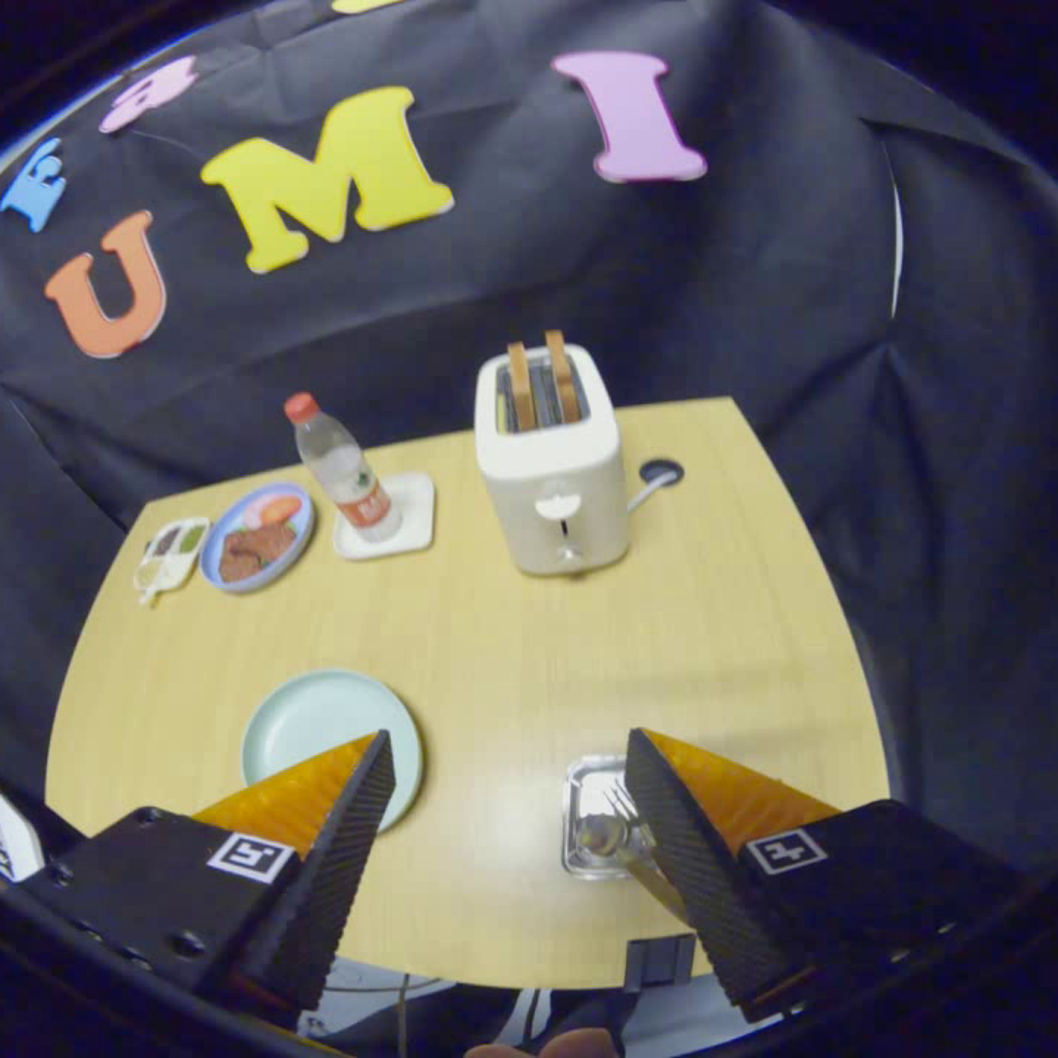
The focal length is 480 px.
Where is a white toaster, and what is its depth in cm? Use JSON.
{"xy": [554, 478], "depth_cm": 38.1}
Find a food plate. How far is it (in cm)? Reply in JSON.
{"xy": [259, 538], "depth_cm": 61.0}
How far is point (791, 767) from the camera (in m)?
0.304
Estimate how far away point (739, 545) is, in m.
0.479
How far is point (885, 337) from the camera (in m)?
0.542
